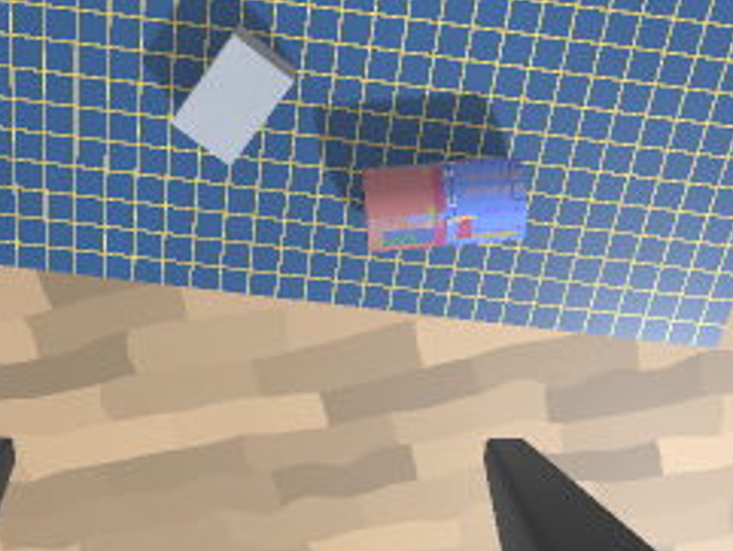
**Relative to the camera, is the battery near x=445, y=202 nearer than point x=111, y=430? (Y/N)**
Y

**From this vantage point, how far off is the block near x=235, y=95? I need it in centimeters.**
34.5 cm

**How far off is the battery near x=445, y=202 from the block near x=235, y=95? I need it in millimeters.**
88 mm

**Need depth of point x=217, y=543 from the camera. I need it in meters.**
0.462 m

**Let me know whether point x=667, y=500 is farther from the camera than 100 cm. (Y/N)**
N

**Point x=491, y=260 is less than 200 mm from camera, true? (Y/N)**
N

